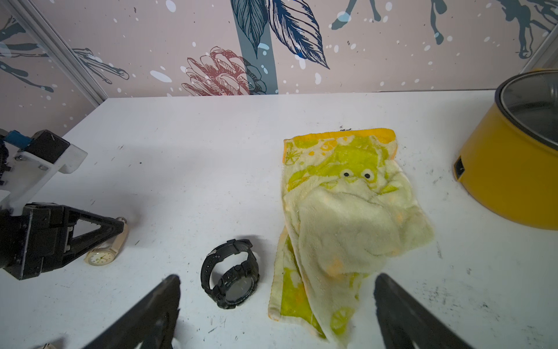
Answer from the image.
* **side shift to align with the towel at pixel (355,218):** right 4.4 inches
* **the beige watch at pixel (99,256) forward offset from fingertips along the gripper's pointing direction:** 5.8 inches
* **the black watch at pixel (235,287) above/below tool axis (wrist cam):** down 5.0 inches
* **the black watch at pixel (235,287) sideways distance from gripper:** left 2.0 inches
* **the beige watch at pixel (99,256) left-right relation to gripper:** left
